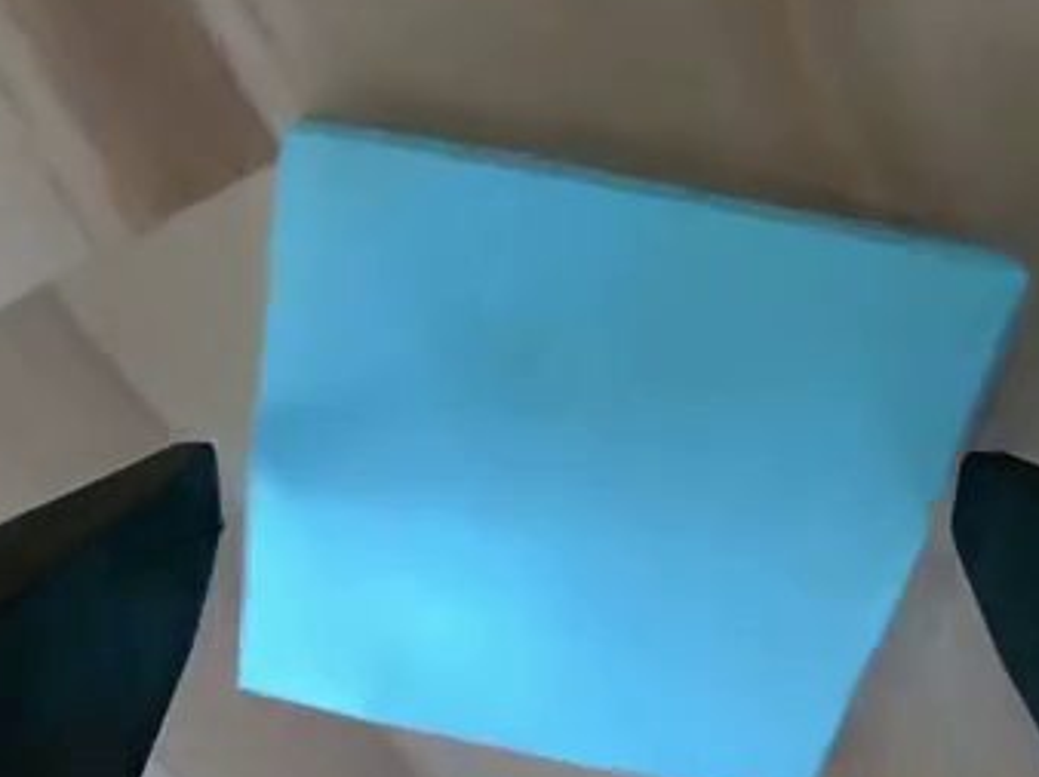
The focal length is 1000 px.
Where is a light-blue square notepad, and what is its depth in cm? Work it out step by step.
Location: (619, 382)
Edges: (258, 405), (925, 534)
Size in pixels = √((925 - 258)² + (534 - 405)²) = 679 px
True size ≈ 7.7 cm
Distance = focal length × true size / size in pixels = 1000 × 7.7 / 679 = 11.3 cm
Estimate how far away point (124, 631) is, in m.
0.08
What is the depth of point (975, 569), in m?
0.10
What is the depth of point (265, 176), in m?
0.11
